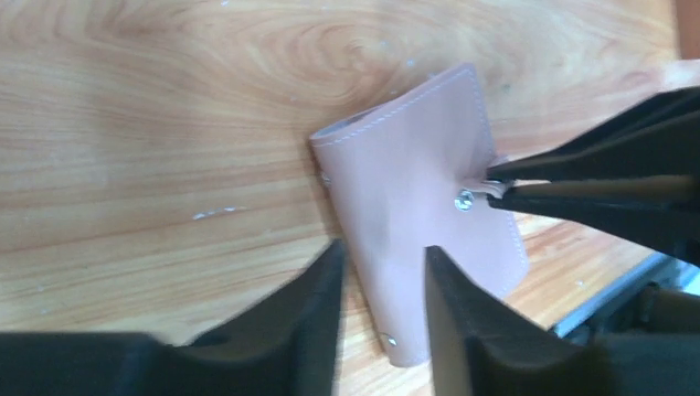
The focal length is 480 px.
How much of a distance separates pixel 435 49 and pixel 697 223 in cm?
12.5

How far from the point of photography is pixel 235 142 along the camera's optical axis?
0.503 feet

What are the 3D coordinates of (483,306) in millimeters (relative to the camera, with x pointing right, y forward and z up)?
(27, 94, -22)

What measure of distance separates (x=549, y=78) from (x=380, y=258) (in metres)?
0.168

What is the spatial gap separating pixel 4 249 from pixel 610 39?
1.161 feet

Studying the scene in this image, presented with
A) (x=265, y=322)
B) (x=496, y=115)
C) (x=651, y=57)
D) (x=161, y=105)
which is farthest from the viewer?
(x=651, y=57)

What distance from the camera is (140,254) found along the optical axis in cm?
13.9

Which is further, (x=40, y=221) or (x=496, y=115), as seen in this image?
(x=496, y=115)

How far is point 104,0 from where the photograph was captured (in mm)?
126

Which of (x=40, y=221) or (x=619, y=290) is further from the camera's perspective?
(x=619, y=290)

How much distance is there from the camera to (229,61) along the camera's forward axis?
0.149 meters

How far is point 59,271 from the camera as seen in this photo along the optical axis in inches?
4.99

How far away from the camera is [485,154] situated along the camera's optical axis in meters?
0.205

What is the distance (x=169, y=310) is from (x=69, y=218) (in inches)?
1.52

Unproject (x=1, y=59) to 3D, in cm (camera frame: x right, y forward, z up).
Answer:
(-8.0, 11.5, 3.2)

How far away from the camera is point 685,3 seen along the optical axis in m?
0.389

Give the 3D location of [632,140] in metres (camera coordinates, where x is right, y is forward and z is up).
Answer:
(0.085, 0.136, 0.017)

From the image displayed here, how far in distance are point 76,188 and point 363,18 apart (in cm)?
11.3

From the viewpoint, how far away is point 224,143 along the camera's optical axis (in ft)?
0.495

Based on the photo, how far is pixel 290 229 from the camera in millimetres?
170

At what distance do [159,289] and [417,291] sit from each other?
9.8 cm

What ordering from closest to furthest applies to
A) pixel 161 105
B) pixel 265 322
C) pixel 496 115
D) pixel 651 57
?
pixel 265 322, pixel 161 105, pixel 496 115, pixel 651 57

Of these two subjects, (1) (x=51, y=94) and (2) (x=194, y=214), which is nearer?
(1) (x=51, y=94)
